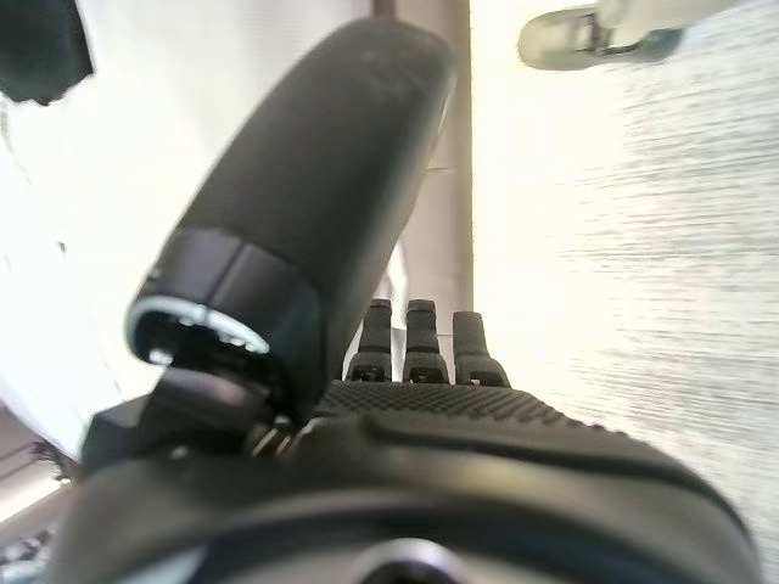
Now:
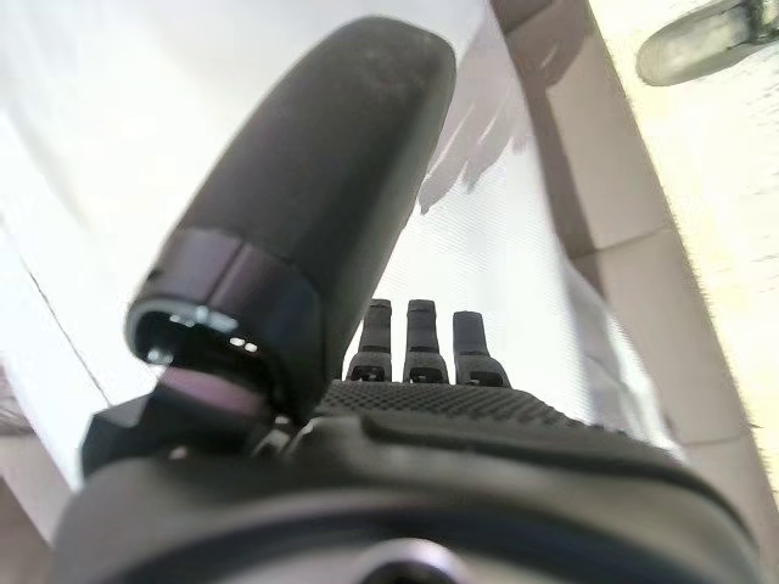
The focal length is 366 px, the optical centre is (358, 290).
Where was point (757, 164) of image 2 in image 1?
[570, 159]
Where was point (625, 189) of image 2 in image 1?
[442, 135]
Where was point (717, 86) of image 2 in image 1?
[564, 82]
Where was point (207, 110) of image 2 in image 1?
out of view
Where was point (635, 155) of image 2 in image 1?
[457, 109]
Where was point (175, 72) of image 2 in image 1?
out of view
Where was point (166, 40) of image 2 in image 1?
out of view
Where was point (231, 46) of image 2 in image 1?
out of view
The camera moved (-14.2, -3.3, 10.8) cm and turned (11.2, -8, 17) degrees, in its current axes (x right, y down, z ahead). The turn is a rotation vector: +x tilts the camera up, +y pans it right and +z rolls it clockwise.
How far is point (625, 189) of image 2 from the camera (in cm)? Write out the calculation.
Same point in image 1: (442, 135)
Lens distortion: small
Without the rotation = (442, 135) rotated by (-11.2, 8, -17) degrees = (452, 185)
Shift in x = 452 − 625 = -173 px
Pixels from centre = 452 − 358 = 94 px
Depth = (focal length × move right − pixels from centre × move ahead) ÷ shift = (366 × (-14.2) − 94 × 10.8) ÷ (-173) = (-5197.2 − 1015.2) ÷ (-173) = -6212.4 ÷ (-173) = 35.9 cm
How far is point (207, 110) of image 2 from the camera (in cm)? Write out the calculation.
Same point in image 1: out of view, so can't triangulate
Depth ≈ 30.2 cm
